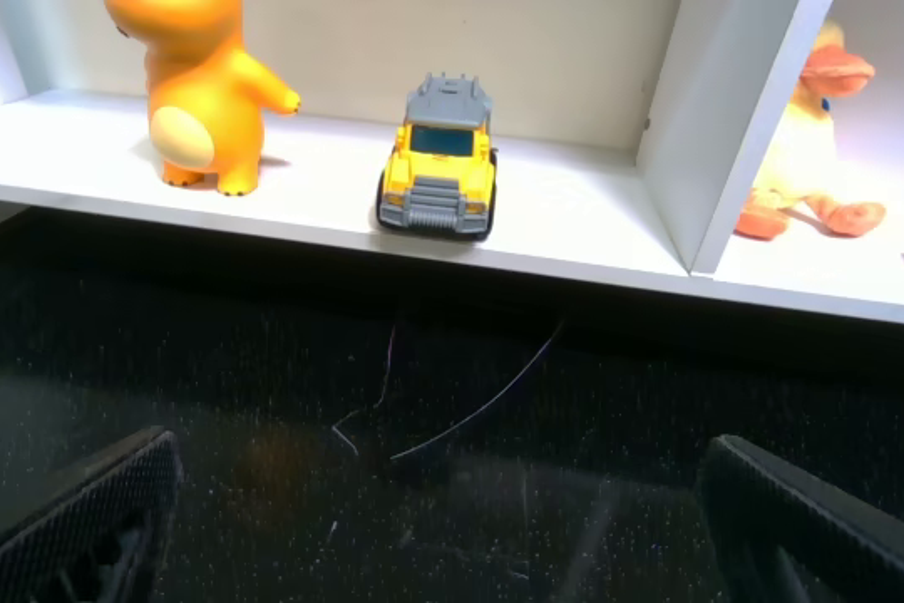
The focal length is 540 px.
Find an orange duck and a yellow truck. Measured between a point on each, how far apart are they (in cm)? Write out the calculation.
Orange duck: at (201, 84), depth ~ 29.7 cm
Yellow truck: at (444, 159), depth ~ 27.5 cm
Difference in the image plane ~ 14.0 cm
Depth difference = 29.7 - 27.5 = 2.2 cm
Straight-line distance = sqrt(difference in the image plane**2 + depth difference**2) = sqrt(14.0**2 + 2.2**2) = 14.2 cm
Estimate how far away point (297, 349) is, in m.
0.36
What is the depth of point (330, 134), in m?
0.43
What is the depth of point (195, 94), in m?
0.30
